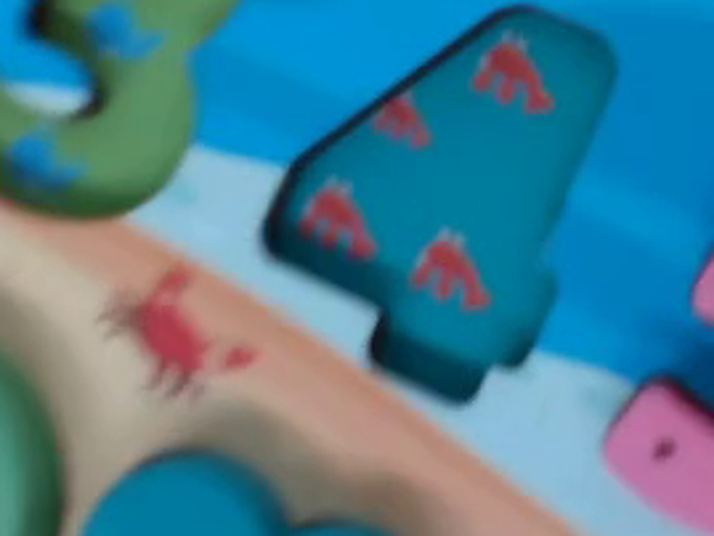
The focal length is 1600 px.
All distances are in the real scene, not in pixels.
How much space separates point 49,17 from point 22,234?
24mm

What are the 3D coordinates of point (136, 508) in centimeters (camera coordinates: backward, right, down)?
(-16.9, -2.3, 2.5)

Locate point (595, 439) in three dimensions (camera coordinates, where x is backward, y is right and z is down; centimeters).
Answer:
(-16.2, 2.4, 1.8)

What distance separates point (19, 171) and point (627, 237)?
0.07 metres

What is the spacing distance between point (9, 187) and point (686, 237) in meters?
0.07

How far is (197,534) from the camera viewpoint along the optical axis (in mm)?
167

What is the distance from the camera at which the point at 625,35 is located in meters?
0.16

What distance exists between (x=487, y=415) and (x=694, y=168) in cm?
3.3

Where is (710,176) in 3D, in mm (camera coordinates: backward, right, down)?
(-160, 36, -9)

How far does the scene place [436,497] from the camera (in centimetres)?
16.6

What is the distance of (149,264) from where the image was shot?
0.17m

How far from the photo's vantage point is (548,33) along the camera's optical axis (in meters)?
0.17

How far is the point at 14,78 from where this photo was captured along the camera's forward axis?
18.0 centimetres

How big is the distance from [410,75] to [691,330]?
40 mm

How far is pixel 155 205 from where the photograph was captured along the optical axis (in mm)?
176

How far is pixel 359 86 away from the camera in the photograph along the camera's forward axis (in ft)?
0.56

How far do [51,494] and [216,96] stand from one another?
0.151ft

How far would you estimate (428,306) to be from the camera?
0.556 feet
